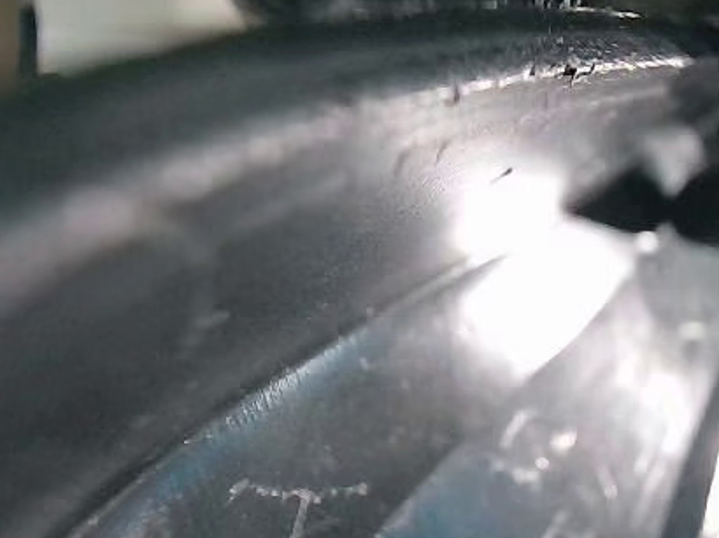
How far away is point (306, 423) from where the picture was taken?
0.062m

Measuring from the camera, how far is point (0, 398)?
83mm

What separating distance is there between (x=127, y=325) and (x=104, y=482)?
0.051 feet

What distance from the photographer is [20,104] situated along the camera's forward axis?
1.60 inches

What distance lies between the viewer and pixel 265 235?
4.6 centimetres

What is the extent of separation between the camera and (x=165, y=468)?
5.3 cm

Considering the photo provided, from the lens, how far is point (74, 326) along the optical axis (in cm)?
6.0

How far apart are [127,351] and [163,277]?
14mm

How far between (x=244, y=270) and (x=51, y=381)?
0.055 metres

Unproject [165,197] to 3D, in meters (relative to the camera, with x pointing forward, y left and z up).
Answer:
(0.041, 0.013, 0.005)

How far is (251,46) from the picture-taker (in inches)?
1.69

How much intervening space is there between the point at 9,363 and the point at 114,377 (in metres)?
0.042

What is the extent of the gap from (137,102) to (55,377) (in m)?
0.062

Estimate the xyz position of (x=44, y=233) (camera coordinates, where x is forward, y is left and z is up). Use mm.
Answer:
(52, 27, 3)

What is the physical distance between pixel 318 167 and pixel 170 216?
11 millimetres

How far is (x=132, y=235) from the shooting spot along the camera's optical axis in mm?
44

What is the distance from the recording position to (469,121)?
5.1 centimetres

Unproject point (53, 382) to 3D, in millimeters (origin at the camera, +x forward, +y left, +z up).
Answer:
(87, 44, -17)
